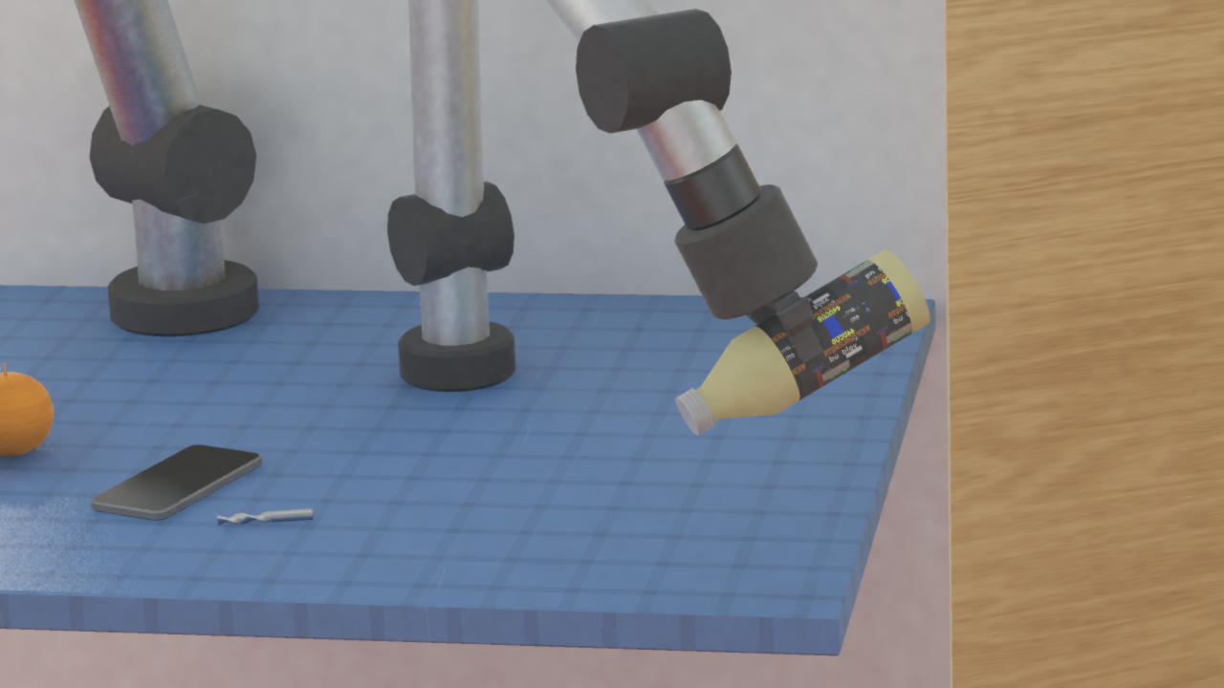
1. Can you tell how far the bottle @ (841, 330) is from the camera?
2.50 metres.
2. How far away does the phone @ (176, 483) sit from the point where this was shot?
2.77 metres.
3. How far does the surface at (163, 217) lie from the point of view of this shot?
3.15 metres.
4. Say which is more distant from the camera: the surface at (430, 662) or the surface at (322, 548).
The surface at (430, 662).
5. In three-dimensional space, how far apart are the surface at (495, 236) and the phone @ (176, 483)?
0.36 metres.
6. What distance is the surface at (823, 104) from the camera at?
3.14 metres.
